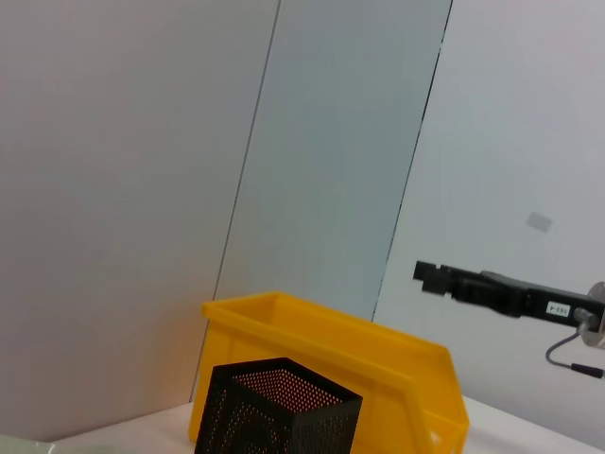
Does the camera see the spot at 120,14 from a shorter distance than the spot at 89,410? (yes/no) yes
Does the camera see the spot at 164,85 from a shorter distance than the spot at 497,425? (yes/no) yes
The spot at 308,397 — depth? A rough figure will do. roughly 40 centimeters
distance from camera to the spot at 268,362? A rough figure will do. roughly 41 centimeters
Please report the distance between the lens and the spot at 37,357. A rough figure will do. roughly 42 centimeters
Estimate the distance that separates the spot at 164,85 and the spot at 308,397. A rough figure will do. roughly 26 centimeters
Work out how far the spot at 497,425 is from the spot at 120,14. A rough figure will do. roughly 64 centimeters
